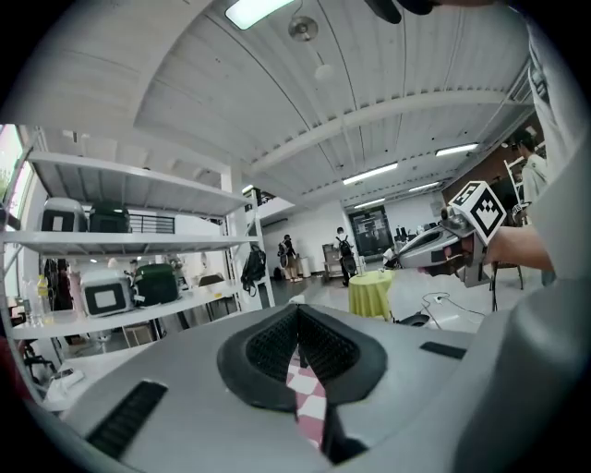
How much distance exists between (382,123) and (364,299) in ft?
8.653

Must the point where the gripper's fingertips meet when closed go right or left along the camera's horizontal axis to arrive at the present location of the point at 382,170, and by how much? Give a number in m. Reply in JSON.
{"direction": "right", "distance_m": 1.753}

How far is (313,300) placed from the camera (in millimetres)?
3108

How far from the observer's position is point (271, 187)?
2848mm

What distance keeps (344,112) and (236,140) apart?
159.5cm

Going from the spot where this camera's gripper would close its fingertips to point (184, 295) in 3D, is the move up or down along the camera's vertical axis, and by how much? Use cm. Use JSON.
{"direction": "down", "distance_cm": 41.3}

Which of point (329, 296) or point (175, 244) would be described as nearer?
point (175, 244)

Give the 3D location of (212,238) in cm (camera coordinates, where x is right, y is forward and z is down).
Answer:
(-64.3, 97.8, 2.7)

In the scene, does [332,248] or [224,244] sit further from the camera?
[332,248]

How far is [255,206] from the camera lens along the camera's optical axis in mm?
1516

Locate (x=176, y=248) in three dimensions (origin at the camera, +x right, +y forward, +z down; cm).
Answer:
(-112.9, 107.6, 12.1)

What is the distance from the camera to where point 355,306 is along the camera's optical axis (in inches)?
59.27

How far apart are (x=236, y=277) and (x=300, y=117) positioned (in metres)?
2.289

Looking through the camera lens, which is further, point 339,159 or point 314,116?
point 339,159

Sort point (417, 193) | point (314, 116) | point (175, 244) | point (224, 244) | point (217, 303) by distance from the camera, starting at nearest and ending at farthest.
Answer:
1. point (175, 244)
2. point (224, 244)
3. point (314, 116)
4. point (217, 303)
5. point (417, 193)

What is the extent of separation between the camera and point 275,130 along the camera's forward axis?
1701mm

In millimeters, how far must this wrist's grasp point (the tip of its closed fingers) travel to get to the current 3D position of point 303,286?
3906

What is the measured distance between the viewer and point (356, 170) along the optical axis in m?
3.095

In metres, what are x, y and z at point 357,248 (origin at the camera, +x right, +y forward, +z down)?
(2.426, 5.223, 0.507)

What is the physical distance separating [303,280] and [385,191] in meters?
4.283

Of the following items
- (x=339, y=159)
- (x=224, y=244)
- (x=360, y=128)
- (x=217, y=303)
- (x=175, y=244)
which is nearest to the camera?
(x=175, y=244)

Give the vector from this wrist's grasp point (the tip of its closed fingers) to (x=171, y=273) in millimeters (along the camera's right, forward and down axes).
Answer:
(-862, 634, 211)

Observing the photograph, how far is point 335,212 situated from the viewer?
4.645 m

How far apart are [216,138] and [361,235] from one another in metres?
5.338

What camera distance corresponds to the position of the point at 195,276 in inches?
150.19

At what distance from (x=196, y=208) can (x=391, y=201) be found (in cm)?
594.9

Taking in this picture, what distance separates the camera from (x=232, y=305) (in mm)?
3148
